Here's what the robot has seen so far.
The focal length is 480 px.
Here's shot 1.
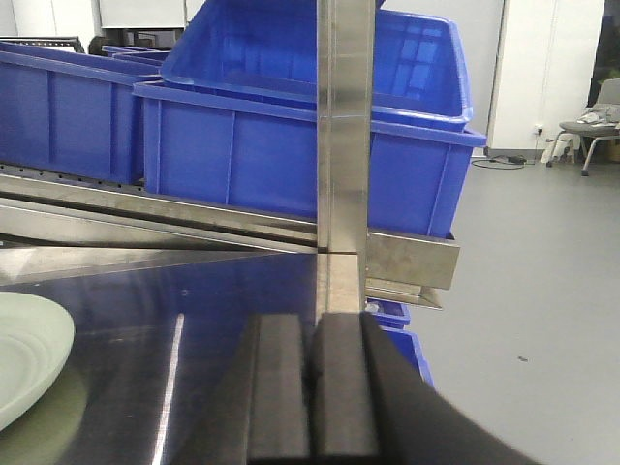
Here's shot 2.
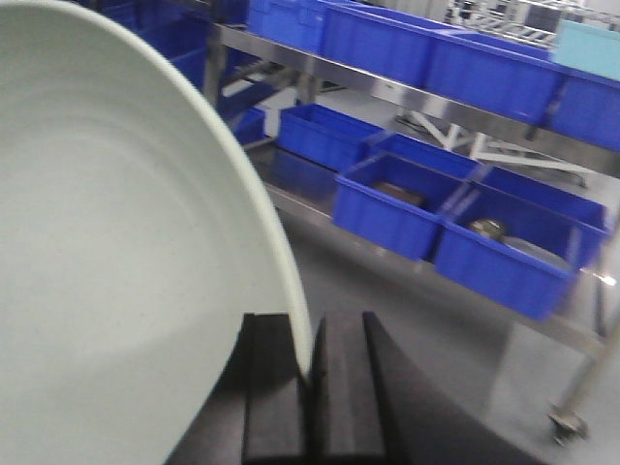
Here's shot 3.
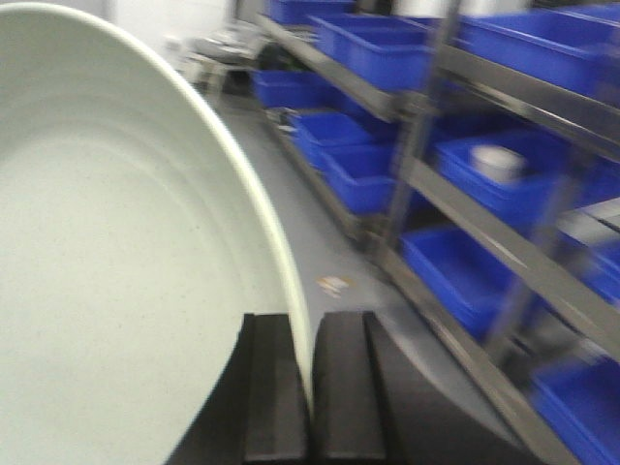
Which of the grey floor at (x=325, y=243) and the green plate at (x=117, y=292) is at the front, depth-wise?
the green plate

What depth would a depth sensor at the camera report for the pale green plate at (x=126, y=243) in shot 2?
16.1 cm

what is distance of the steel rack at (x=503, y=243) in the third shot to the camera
131.6 cm

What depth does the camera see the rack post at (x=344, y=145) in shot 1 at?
57.2 cm

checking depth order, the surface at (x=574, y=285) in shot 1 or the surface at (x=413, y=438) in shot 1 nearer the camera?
the surface at (x=413, y=438) in shot 1

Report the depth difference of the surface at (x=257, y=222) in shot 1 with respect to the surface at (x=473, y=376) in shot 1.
-96.5 cm

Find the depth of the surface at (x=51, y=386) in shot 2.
16.4 cm

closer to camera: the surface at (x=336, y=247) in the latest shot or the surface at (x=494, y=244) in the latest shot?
the surface at (x=494, y=244) in the latest shot

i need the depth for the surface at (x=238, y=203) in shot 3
13.0 cm

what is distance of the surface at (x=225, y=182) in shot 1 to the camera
65.2 cm

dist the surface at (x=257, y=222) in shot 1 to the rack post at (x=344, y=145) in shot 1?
16.8 cm

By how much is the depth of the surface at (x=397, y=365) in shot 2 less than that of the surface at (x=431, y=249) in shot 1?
57.9 cm

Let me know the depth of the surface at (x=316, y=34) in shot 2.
157.7 cm

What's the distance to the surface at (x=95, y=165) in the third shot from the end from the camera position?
74.0 cm

